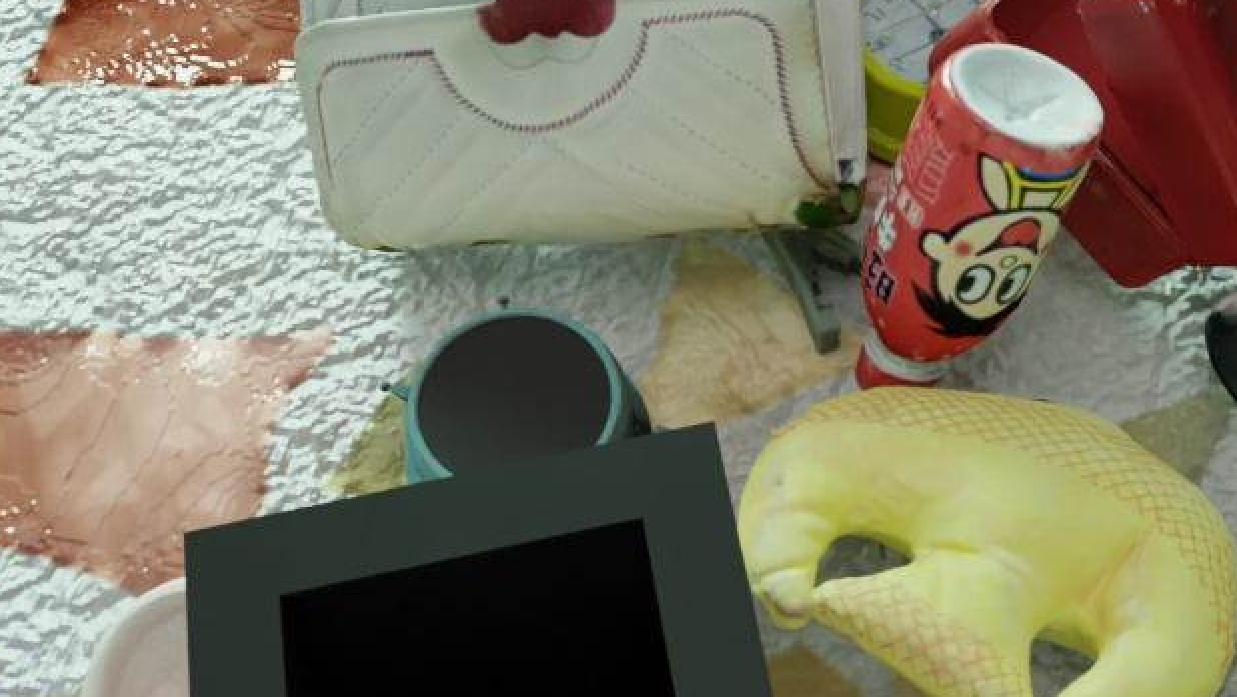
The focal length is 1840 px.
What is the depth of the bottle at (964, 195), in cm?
64.0
